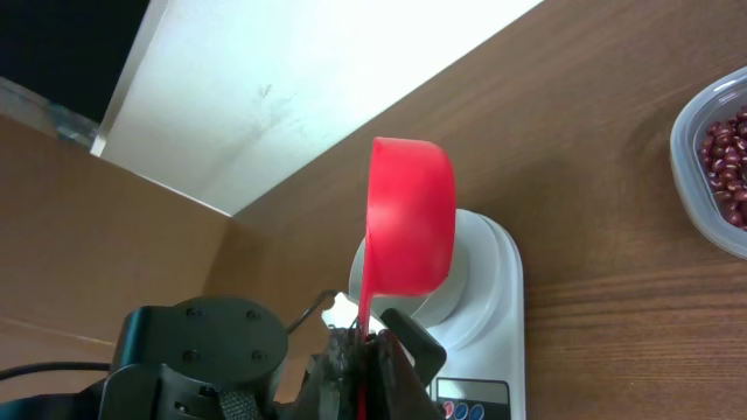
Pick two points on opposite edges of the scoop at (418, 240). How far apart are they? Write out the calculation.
True span ≈ 2.6 cm
Opposite edges: (365, 236), (452, 243)
Span in pixels = √((452 − 365)² + (243 − 236)²) = 87 px
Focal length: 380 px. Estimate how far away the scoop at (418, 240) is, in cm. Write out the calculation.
Distance from the camera = focal length × true span ÷ span in pixels = 380 × 2.6 ÷ 87 = 11.4 cm
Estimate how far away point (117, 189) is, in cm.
95.4
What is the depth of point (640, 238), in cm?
27.6
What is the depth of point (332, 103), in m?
0.70
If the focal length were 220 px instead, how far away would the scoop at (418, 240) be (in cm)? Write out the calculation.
Distance from the camera = focal length × true span ÷ span in pixels = 220 × 2.6 ÷ 87 = 6.6 cm
